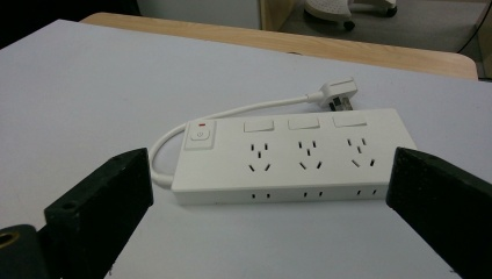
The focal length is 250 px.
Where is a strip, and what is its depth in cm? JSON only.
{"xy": [290, 157], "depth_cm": 22.2}
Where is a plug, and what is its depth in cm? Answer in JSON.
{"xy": [339, 92], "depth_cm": 26.4}
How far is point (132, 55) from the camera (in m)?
0.430
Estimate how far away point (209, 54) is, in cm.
40.4
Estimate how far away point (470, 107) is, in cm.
27.1
